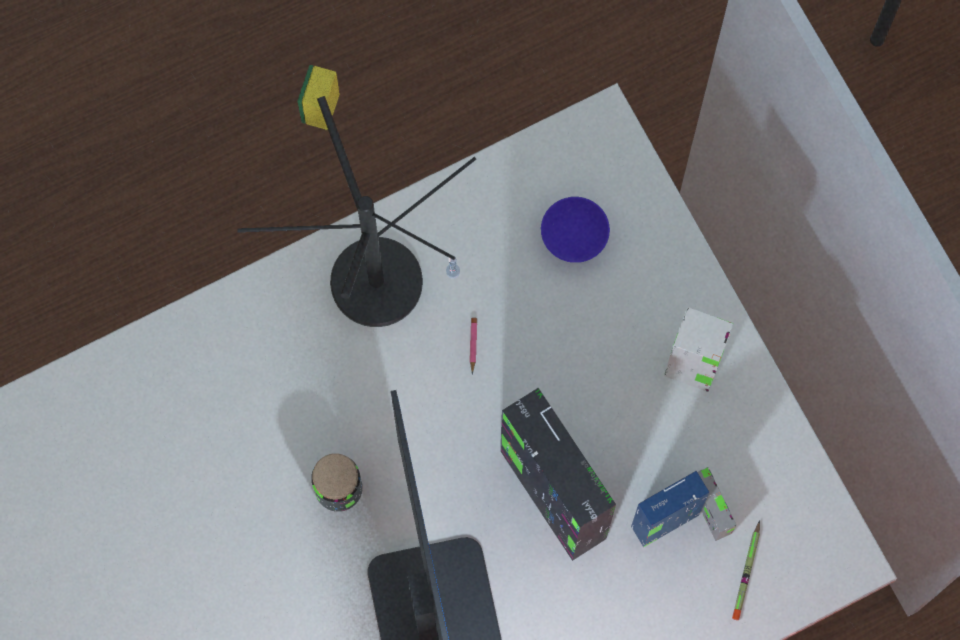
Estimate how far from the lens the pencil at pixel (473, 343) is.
approx. 3.74m
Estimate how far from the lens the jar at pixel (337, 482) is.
approx. 3.60m
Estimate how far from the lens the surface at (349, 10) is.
approx. 4.89m
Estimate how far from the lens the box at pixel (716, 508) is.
approx. 3.62m
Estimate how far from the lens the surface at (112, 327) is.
approx. 4.73m
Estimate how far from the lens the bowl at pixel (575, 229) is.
approx. 3.79m
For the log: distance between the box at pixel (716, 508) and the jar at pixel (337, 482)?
approx. 0.54m
